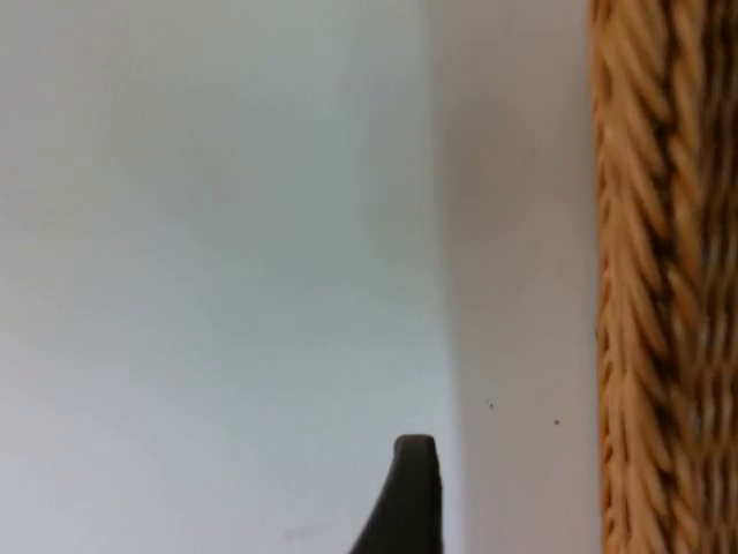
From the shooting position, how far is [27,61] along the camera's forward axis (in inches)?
7.30

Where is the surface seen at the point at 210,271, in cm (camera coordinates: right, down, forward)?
(-4.7, -0.5, 20.2)

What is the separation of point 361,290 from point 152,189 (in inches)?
2.56

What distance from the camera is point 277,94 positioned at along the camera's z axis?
0.20m

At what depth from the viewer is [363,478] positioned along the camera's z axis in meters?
0.22

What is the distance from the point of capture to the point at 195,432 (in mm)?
210

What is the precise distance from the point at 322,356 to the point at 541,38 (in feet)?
0.36

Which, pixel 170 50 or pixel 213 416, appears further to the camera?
pixel 213 416

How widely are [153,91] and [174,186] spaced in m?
0.03

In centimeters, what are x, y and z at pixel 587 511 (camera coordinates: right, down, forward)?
(6.9, 7.2, 23.1)

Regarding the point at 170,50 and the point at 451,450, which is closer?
the point at 170,50

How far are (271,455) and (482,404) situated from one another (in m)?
0.07

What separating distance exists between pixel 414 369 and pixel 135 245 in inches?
3.50

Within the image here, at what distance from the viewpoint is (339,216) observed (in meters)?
0.20

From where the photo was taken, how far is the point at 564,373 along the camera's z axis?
0.729 feet

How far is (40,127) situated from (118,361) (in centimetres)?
6.7

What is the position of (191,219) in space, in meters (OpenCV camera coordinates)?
(-0.051, -0.020, 0.199)

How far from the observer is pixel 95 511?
0.692 feet

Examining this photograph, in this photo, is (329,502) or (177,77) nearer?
(177,77)

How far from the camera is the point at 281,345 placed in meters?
0.21

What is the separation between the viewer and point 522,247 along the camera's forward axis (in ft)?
0.70
